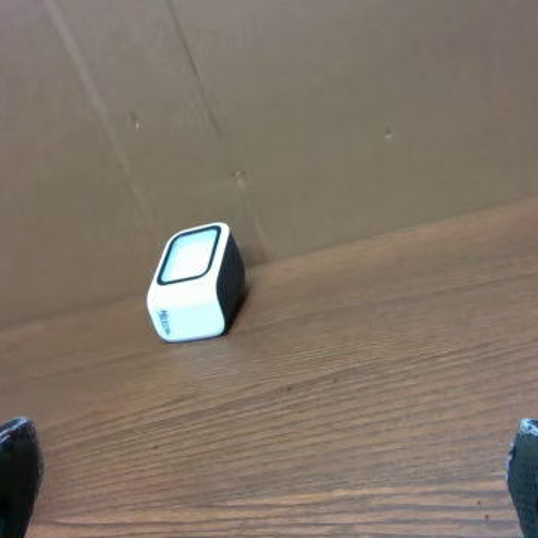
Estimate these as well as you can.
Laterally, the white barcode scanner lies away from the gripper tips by 8.4 cm to the left.
